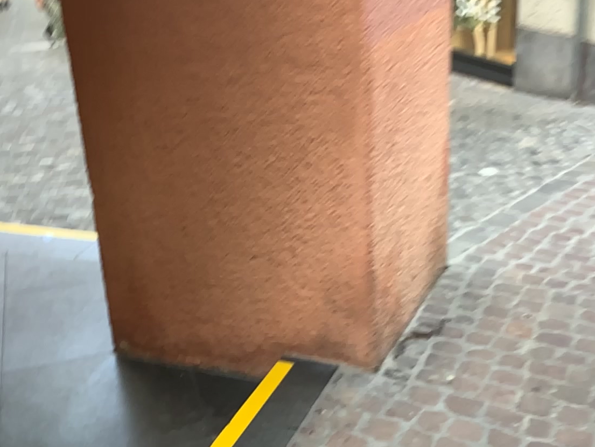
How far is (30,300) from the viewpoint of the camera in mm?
3573

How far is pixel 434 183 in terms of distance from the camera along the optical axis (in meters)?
3.31

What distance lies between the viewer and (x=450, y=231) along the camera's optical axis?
387 centimetres

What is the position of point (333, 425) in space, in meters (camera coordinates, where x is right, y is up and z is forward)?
(0.10, -0.58, 2.47)

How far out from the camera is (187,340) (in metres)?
2.91

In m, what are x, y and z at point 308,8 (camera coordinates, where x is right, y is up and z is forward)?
(0.03, 0.57, 2.30)

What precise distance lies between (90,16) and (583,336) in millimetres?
1932

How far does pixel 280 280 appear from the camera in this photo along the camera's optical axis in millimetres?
2664

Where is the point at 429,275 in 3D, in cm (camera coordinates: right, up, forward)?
(52, -20, 335)

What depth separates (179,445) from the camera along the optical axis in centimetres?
260

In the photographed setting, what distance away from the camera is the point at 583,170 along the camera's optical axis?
480 centimetres

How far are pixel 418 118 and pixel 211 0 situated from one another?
3.10ft

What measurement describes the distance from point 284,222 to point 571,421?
1.01m

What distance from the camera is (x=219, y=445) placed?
93.8 inches

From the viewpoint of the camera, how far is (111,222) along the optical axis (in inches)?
112

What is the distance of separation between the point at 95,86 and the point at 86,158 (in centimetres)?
28

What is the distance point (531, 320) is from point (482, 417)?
70 centimetres

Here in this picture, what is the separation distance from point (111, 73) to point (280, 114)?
56cm
